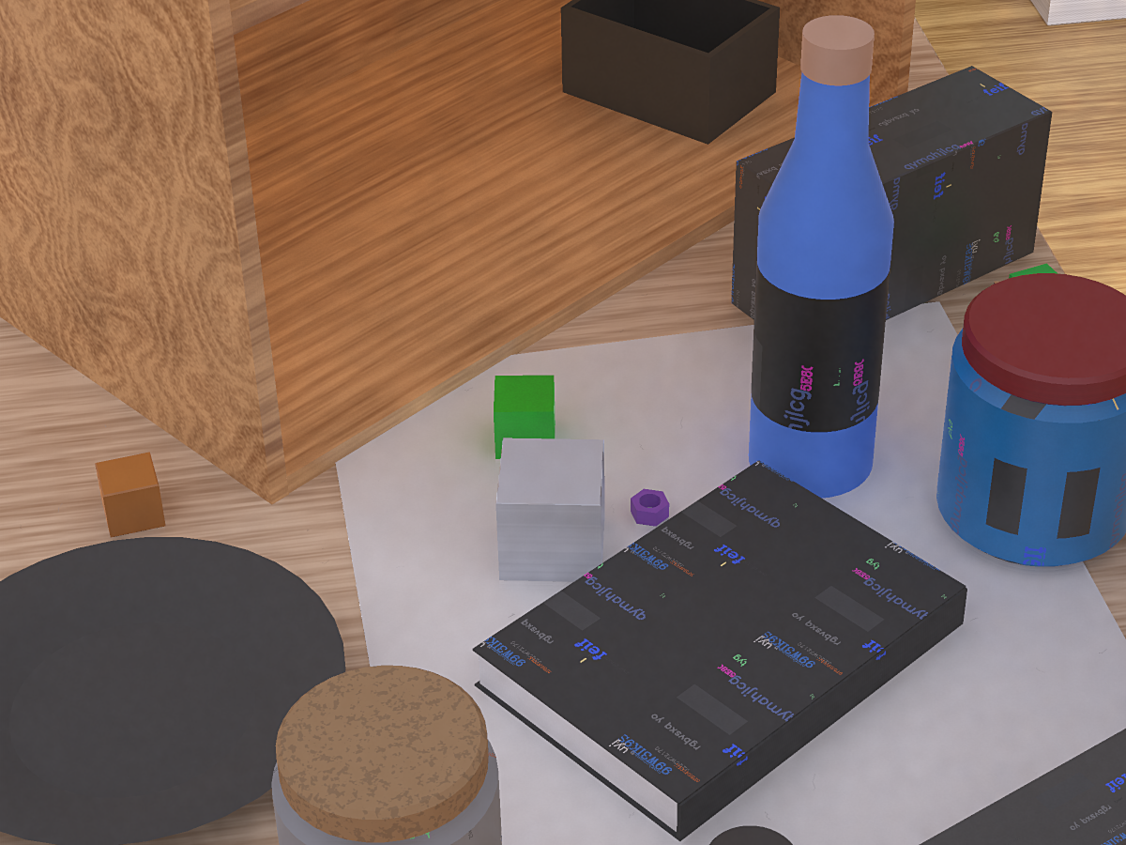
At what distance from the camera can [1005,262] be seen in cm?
121.6

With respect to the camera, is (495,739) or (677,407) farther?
(677,407)

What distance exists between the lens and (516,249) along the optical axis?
4.013ft

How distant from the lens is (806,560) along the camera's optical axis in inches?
39.45

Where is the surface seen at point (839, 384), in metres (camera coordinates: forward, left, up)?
(1.028, -0.126, 0.017)

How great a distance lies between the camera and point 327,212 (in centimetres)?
125.5

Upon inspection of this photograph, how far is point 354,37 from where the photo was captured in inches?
53.75

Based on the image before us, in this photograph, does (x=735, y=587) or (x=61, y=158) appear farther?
(x=61, y=158)

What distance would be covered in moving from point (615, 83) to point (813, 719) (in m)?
0.51

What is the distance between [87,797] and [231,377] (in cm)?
21.6

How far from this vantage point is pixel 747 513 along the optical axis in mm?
1028

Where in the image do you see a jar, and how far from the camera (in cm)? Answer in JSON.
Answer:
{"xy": [386, 763], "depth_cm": 74.4}

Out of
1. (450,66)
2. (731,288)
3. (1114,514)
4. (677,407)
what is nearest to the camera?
(1114,514)

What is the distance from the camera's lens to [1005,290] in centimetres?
101.3

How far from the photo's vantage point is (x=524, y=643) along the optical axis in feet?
3.16

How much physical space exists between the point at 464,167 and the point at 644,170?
10.2cm

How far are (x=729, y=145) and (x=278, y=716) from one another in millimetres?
501

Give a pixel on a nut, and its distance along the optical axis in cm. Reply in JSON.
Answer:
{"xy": [649, 507], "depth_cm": 106.6}

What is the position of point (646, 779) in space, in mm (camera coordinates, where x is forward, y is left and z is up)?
(902, -33, -143)
